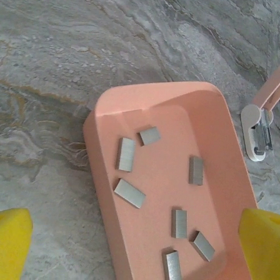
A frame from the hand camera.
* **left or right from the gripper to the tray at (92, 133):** left
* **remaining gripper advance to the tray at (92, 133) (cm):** 7.9
